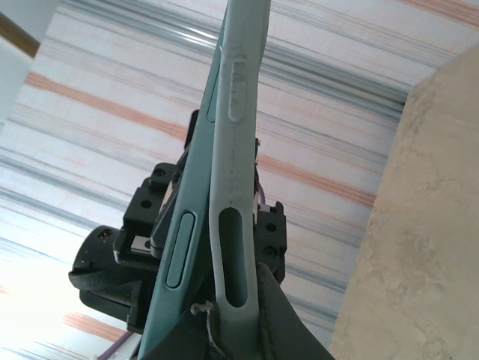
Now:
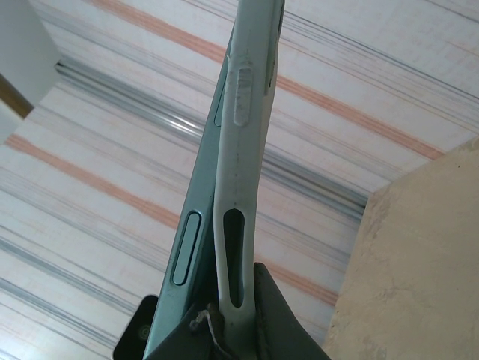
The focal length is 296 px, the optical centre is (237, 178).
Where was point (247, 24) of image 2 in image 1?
moved
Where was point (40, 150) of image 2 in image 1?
[59, 85]
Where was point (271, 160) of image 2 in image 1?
[297, 64]
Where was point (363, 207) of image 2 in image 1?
[402, 104]
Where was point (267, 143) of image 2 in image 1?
[292, 44]
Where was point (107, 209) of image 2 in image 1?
[137, 136]
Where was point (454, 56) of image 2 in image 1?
out of view
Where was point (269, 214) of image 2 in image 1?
[299, 123]
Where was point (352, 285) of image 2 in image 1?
[390, 184]
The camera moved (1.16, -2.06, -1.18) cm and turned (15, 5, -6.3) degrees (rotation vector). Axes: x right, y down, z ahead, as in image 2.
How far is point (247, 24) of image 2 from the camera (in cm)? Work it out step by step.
Same point in image 1: it moved, so can't triangulate
Depth by eye ≈ 9.6 cm
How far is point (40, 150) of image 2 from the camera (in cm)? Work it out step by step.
Same point in image 1: (59, 85)
Lens distortion: small
Corrected for the turn = (59, 85) rotated by (-15, -5, 6.3) degrees = (40, 142)
Parallax in y = 142 − 150 = -8 px, too small to triangulate
Depth by eye ≈ 78.3 cm
